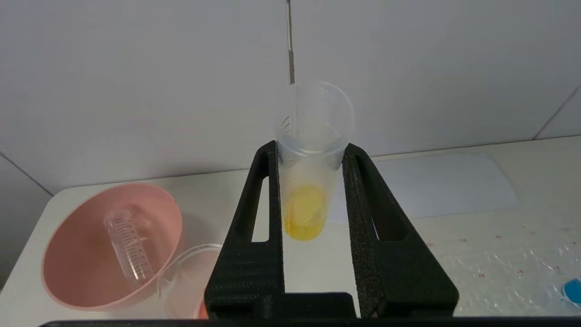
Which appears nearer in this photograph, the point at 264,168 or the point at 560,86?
the point at 264,168

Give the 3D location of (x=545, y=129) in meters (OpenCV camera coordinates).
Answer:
(0.413, -0.051, 0.465)

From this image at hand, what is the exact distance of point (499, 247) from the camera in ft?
1.20

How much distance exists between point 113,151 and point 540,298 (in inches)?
22.29

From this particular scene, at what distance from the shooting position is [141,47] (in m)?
0.30

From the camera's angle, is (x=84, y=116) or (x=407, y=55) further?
(x=84, y=116)

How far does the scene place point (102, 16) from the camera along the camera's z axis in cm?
27.6

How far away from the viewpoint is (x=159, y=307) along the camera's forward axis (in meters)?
0.35

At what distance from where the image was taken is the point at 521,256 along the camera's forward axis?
356 millimetres

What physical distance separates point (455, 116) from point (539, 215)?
6.77 inches

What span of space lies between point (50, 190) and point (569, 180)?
80.3cm

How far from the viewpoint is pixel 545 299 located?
326 mm

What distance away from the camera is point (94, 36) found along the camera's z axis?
28.9 centimetres

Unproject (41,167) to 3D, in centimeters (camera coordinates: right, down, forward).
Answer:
(-36.1, 0.9, 42.4)

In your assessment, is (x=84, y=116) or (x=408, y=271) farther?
(x=84, y=116)

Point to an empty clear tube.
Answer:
(127,247)

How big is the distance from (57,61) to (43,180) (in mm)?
237

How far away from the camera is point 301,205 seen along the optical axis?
0.459 feet
